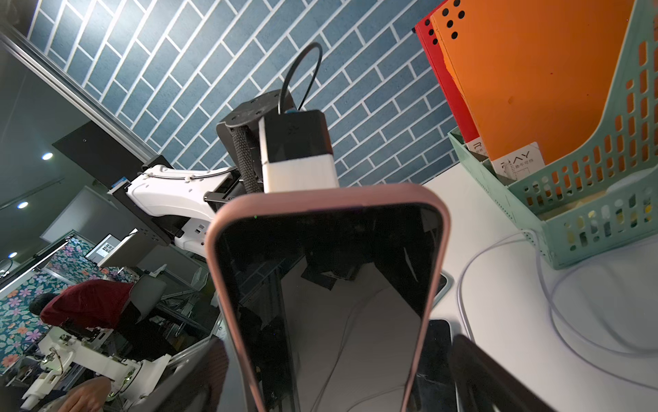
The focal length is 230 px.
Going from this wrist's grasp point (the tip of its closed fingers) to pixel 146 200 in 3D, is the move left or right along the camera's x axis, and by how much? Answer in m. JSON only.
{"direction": "left", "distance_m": 0.262}

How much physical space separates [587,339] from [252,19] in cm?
71.1

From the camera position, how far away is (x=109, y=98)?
1.910 feet

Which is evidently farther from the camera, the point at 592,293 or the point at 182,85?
the point at 182,85

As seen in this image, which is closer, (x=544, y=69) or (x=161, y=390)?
(x=161, y=390)

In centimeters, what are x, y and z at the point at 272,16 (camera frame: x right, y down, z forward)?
(-12.2, -37.7, 47.7)

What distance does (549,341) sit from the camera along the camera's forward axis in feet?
0.894

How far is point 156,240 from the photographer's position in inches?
15.70

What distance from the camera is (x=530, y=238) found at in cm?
34.8

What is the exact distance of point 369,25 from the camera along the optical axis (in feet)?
1.569

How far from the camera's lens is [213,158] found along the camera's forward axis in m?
0.653

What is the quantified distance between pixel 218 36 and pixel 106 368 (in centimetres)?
98.6

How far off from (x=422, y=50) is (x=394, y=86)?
0.268 ft

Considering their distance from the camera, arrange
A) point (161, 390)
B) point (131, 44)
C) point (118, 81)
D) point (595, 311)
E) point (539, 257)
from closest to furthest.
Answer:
point (161, 390) → point (595, 311) → point (539, 257) → point (131, 44) → point (118, 81)

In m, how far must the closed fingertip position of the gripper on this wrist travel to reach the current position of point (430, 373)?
0.306

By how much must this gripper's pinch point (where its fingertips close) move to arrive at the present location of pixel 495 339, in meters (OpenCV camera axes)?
(0.216, 0.105, 0.211)

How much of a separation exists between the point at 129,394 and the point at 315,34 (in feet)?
3.692

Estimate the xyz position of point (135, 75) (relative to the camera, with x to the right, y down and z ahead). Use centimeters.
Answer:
(-46.7, -30.4, 54.9)

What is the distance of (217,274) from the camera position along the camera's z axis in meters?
0.066

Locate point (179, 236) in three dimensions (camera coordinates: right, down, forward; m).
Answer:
(-0.247, 0.036, 0.374)

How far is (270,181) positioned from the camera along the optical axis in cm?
8.9

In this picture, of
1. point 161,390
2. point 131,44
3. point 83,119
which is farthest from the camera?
point 83,119

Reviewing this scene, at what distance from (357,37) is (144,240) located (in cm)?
87.0

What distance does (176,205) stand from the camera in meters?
0.306

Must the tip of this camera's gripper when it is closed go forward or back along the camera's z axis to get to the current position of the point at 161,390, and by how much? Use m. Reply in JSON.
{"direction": "back", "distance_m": 0.026}

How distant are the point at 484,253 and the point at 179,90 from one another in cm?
73.6

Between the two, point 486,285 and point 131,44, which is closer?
point 486,285
